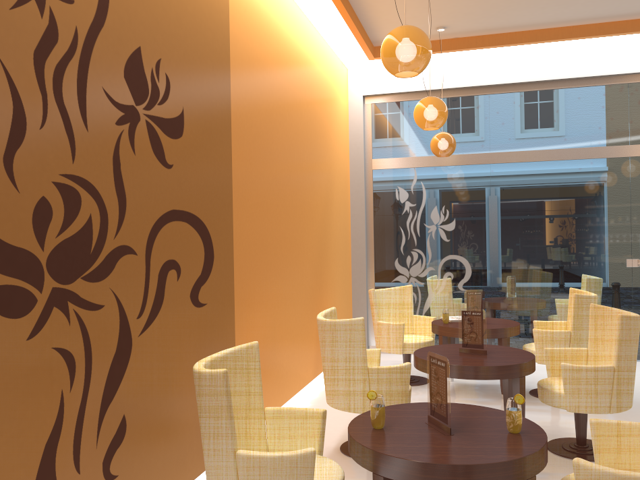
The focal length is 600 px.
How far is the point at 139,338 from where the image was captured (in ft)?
10.1

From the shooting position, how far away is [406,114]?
26.3 feet

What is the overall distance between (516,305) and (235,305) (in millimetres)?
4634

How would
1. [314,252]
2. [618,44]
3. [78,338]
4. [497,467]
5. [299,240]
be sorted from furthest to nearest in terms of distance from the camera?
[618,44] > [314,252] > [299,240] > [78,338] > [497,467]

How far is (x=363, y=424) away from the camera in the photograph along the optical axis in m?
2.78

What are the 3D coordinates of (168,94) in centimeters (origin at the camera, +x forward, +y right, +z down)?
(341, -86, -83)

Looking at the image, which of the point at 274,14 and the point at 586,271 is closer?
the point at 274,14

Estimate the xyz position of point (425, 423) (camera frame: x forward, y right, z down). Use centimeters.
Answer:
(277, 49, 85)

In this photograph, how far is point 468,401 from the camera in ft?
18.5

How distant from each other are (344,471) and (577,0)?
17.3ft

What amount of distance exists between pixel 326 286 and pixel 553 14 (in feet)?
12.9

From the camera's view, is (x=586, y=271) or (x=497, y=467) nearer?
(x=497, y=467)

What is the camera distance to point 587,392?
13.1 feet

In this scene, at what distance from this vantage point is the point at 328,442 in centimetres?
455

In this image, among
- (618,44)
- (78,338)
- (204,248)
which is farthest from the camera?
(618,44)

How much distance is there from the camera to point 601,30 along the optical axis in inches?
273

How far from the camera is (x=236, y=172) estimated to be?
4337 millimetres

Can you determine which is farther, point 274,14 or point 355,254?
point 355,254

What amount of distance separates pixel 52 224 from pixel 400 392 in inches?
102

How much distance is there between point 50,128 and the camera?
2460 mm

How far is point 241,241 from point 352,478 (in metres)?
1.81

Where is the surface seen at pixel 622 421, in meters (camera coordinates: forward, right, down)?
(2.78, 1.40, 0.84)

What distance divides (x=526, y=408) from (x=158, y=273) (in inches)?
145
